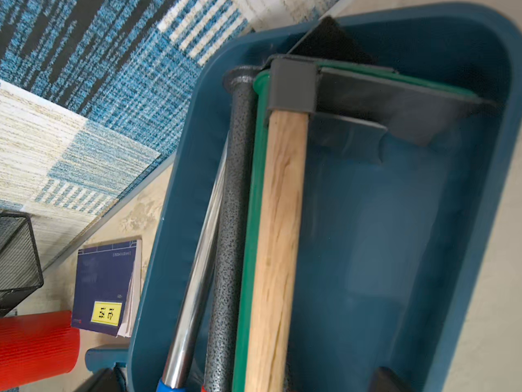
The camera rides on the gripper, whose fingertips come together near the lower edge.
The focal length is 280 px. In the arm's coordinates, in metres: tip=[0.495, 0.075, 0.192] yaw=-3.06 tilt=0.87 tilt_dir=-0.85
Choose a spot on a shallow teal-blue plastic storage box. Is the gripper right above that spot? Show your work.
Shallow teal-blue plastic storage box: at (399, 219)
Spot straight below the gripper: (362, 331)
Offset right in the picture ≈ 0.036 m
Offset up in the picture ≈ 0.084 m
Picture right, in the arm's axes = (cos(yaw), sin(yaw)) = (cos(-3.06), sin(-3.06)) = (-0.997, -0.082)
Picture up, in the arm's axes = (-sin(yaw), cos(yaw)) = (0.082, -0.997)
Move = offset right · picture right + offset up · picture up = 0.036 · (-0.997, -0.082) + 0.084 · (0.082, -0.997) = (-0.029, -0.087) m
New position = tip + move = (0.495, 0.075) + (-0.029, -0.087) = (0.466, -0.012) m
Length of the move = √((-0.029)² + (-0.087)²) = 0.092 m
Lined up (within 0.02 m)? 0.092 ≥ 0.02, so no
